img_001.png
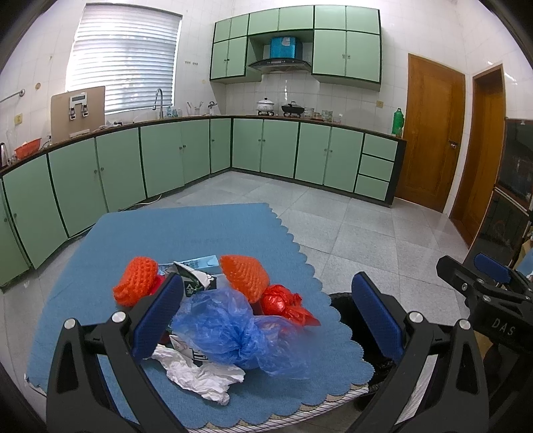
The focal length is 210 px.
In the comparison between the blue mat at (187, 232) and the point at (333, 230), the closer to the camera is the blue mat at (187, 232).
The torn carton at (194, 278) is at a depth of 22.0 centimetres.
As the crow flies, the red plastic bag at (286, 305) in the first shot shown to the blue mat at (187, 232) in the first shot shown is 31.0 centimetres.
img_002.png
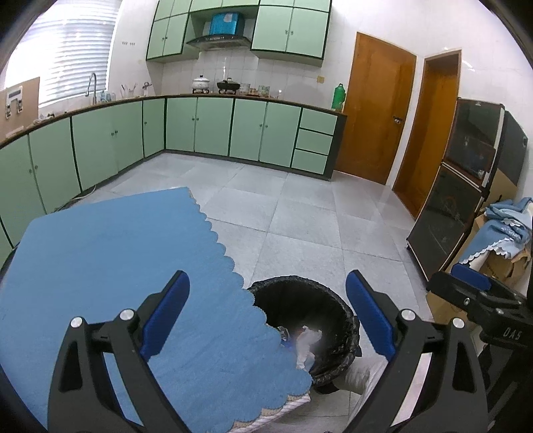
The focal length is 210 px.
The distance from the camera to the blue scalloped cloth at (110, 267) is 27.0 centimetres.
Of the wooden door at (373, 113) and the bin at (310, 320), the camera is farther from the wooden door.
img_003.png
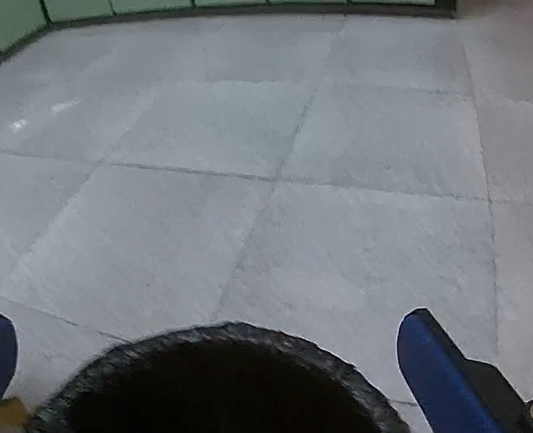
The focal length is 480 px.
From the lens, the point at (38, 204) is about 113.2 centimetres away.
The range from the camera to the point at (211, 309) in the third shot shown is 84.4 centimetres.
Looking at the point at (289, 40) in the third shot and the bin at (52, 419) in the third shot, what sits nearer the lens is the bin at (52, 419) in the third shot.
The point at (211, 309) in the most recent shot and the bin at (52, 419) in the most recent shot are 47.8 centimetres apart.
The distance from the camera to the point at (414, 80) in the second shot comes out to 173.1 centimetres.
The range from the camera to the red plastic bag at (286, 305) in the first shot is 27.0 centimetres.
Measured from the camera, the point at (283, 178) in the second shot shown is 207.5 centimetres away.
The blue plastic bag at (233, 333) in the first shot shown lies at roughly 18.0 centimetres from the camera.
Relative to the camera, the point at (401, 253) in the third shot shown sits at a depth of 89.6 centimetres.
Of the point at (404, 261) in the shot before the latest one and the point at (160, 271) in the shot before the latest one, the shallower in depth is the point at (160, 271) in the shot before the latest one.
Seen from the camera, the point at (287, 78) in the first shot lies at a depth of 240.2 centimetres.
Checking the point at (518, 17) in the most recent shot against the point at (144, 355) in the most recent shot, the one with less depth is the point at (144, 355) in the most recent shot.
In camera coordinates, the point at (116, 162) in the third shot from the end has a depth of 129.6 centimetres.
